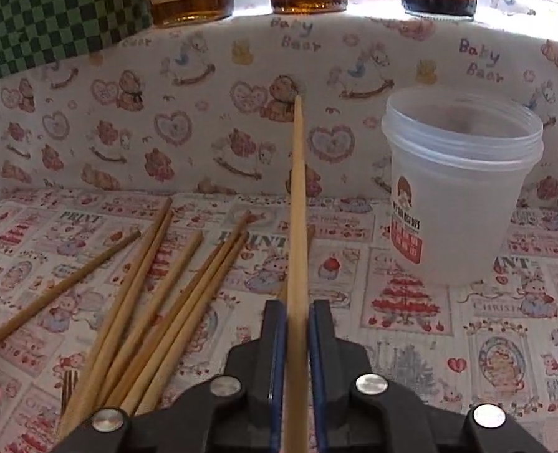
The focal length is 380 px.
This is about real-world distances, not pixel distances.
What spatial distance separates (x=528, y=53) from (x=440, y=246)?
0.156 metres

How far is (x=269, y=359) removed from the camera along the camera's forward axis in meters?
0.088

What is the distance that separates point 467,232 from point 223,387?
0.560 feet

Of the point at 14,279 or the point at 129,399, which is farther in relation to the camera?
the point at 14,279

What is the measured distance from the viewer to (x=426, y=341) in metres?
0.191

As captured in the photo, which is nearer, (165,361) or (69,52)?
(165,361)

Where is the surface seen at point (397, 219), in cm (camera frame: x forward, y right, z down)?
(22.6, 7.2, -0.4)

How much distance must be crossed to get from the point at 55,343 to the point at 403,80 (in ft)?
0.967

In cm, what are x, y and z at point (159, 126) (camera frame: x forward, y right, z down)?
(30.8, -10.3, -8.5)

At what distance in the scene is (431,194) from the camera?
0.190m

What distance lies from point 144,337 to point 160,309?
0.081ft

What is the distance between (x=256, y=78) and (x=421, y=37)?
4.84 inches

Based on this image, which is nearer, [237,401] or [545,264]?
[237,401]

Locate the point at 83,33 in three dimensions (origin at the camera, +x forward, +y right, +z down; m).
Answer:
(0.241, -0.154, -0.147)

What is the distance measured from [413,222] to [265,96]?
144mm

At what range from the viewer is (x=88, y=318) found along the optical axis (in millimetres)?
225

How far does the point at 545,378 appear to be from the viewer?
156mm

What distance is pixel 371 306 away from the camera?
218 millimetres

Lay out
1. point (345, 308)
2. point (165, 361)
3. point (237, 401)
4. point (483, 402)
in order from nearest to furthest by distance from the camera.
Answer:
point (237, 401) < point (483, 402) < point (165, 361) < point (345, 308)

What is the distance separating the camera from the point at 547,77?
0.211 meters

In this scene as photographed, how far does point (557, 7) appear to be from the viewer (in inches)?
10.05

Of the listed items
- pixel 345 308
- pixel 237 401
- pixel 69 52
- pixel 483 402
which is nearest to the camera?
pixel 237 401

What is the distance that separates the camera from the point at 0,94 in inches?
12.08
